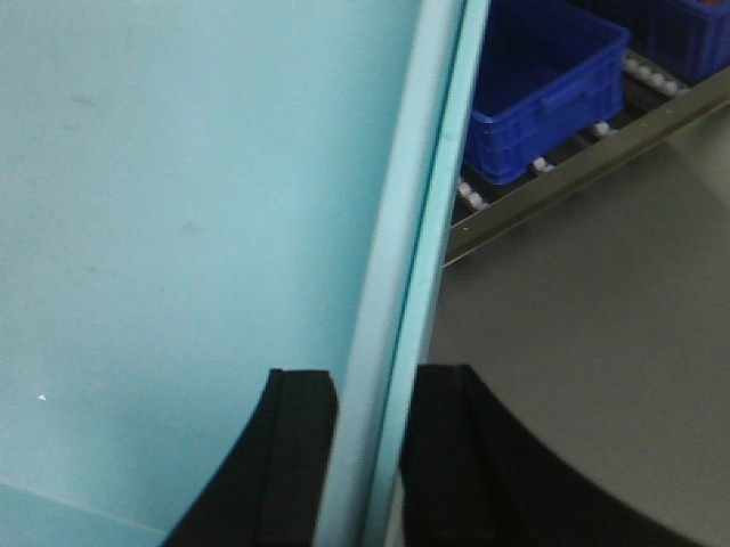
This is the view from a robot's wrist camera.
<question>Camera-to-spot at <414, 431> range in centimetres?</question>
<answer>Approximately 9.6 centimetres.</answer>
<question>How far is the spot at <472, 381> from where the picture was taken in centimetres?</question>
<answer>Approximately 10.4 centimetres.</answer>
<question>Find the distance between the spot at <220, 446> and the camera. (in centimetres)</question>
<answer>Approximately 19.2 centimetres.</answer>
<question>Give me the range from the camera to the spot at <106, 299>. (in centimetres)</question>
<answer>Approximately 20.2 centimetres.</answer>
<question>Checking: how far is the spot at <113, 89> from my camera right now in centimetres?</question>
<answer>Approximately 20.8 centimetres.</answer>
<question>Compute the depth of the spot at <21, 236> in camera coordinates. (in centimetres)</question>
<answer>Approximately 20.9 centimetres.</answer>
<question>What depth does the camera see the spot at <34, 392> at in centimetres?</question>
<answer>Approximately 20.4 centimetres.</answer>
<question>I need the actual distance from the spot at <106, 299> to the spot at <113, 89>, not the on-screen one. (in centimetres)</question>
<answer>Approximately 7.7 centimetres.</answer>
